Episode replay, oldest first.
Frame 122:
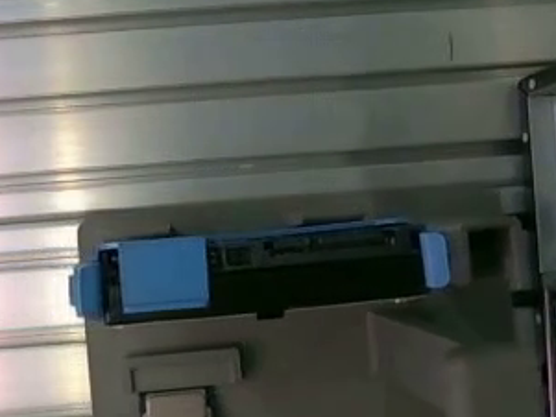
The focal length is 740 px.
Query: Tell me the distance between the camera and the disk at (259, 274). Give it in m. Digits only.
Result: 0.224
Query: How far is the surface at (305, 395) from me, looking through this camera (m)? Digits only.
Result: 0.373
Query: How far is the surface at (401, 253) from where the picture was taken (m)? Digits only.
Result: 0.229
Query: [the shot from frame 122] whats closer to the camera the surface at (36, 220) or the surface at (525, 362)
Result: surface at (525, 362)
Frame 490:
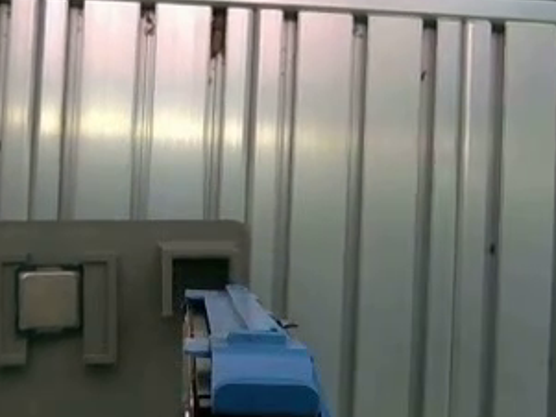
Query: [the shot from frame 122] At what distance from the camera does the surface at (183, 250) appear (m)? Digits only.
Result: 0.217
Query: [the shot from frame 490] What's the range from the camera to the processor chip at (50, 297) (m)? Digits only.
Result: 0.375
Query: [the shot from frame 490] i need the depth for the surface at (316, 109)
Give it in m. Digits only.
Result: 0.417
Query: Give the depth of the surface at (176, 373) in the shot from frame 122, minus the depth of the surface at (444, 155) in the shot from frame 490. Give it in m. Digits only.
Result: -0.069
